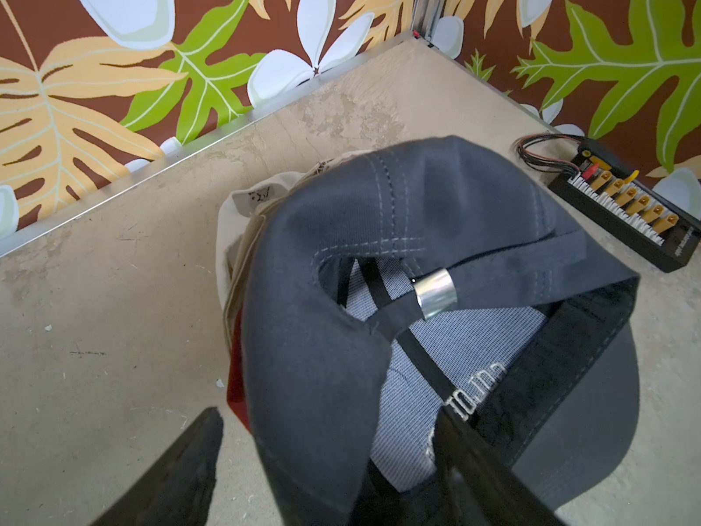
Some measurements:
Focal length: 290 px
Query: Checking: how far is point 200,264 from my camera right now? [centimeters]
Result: 28cm
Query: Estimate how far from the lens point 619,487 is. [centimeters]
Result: 24cm
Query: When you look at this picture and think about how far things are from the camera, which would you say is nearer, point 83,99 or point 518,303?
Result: point 518,303
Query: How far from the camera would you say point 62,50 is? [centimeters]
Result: 24cm
